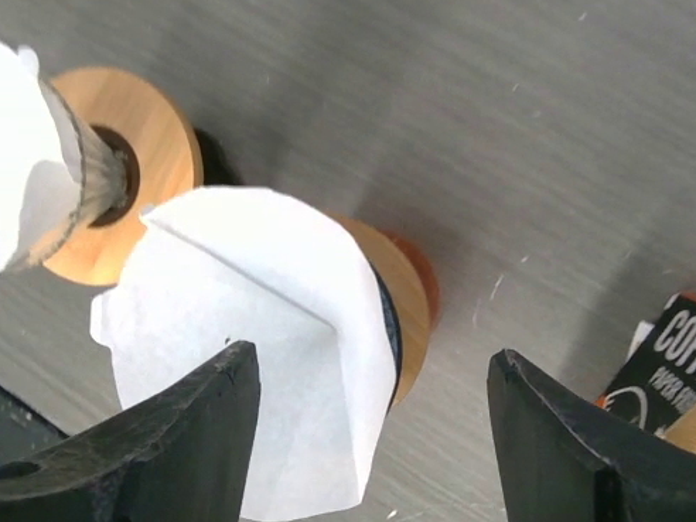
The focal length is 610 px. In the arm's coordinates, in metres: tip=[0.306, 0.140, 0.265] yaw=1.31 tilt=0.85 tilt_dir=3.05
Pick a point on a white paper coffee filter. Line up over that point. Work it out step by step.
White paper coffee filter: at (248, 269)
Spot straight below the gripper: (398, 336)
Error right in the picture ≈ -0.050 m
Error up in the picture ≈ 0.020 m
Picture right, in the arm's axes = (cos(yaw), sin(yaw)) = (cos(1.31), sin(1.31)) = (0.258, 0.966)
Picture up, in the arm's axes = (-sin(yaw), cos(yaw)) = (-0.966, 0.258)
Move = error right * picture right + error up * picture up = -0.050 * (0.258, 0.966) + 0.020 * (-0.966, 0.258) = (-0.032, -0.043) m
New position = tip + move = (0.306, 0.140) + (-0.032, -0.043) = (0.274, 0.097) m
Length of the move = sqrt((-0.032)^2 + (-0.043)^2) = 0.054 m
Lined up already (within 0.02 m)? 0.054 >= 0.02, so no
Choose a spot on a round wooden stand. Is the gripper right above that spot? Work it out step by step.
Round wooden stand: at (115, 99)
Spot straight below the gripper: (398, 336)
Error right in the picture ≈ -0.174 m
Error up in the picture ≈ 0.110 m
Picture right, in the arm's axes = (cos(yaw), sin(yaw)) = (cos(1.31), sin(1.31)) = (0.258, 0.966)
Picture up, in the arm's axes = (-sin(yaw), cos(yaw)) = (-0.966, 0.258)
Move = error right * picture right + error up * picture up = -0.174 * (0.258, 0.966) + 0.110 * (-0.966, 0.258) = (-0.151, -0.140) m
New position = tip + move = (0.306, 0.140) + (-0.151, -0.140) = (0.155, 0.000) m
Length of the move = sqrt((-0.151)^2 + (-0.140)^2) = 0.206 m
Lined up (within 0.02 m)? 0.206 >= 0.02, so no
